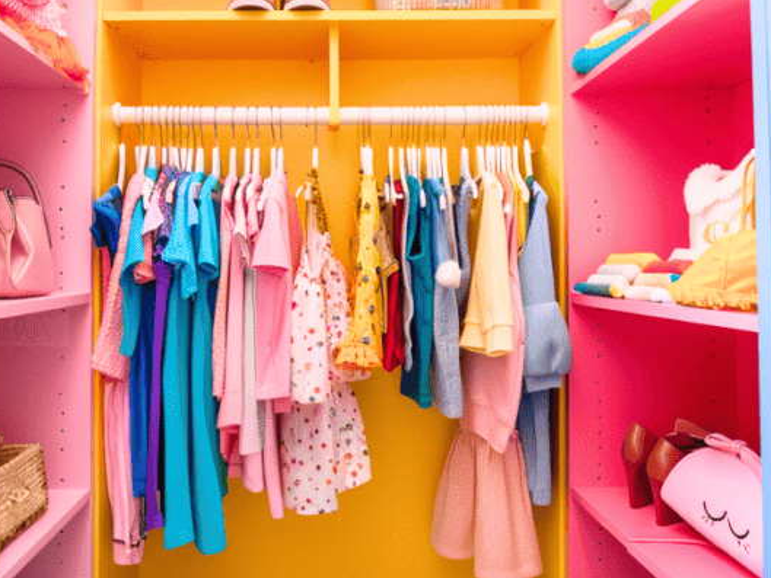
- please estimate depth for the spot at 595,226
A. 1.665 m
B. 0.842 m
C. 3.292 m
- A. 1.665 m
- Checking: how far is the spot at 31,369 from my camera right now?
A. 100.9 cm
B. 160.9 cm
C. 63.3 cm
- B. 160.9 cm
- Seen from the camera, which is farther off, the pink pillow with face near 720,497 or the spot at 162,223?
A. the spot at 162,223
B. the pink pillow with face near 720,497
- A. the spot at 162,223
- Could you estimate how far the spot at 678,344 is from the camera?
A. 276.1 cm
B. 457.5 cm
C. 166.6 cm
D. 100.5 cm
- C. 166.6 cm
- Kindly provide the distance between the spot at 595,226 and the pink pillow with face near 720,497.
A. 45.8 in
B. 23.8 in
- B. 23.8 in
